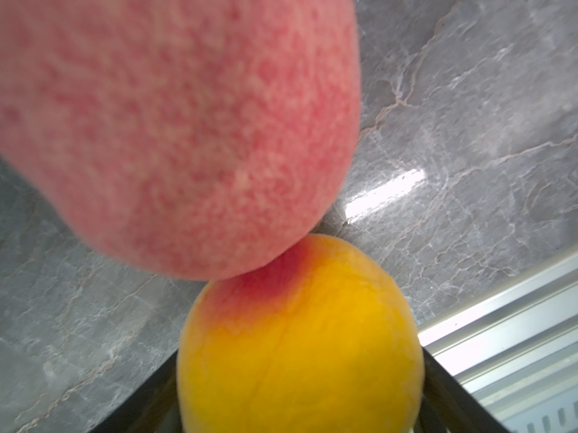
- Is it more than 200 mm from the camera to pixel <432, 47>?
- No
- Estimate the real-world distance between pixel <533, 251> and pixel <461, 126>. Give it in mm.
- They're about 80 mm apart.
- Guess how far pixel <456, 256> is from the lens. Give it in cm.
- 12.2 cm from the camera.
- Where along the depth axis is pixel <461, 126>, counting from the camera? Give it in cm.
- About 10.4 cm from the camera.
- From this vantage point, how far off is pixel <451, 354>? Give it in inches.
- Somewhere near 5.4 in.
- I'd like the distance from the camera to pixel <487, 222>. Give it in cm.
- That's 11.7 cm.
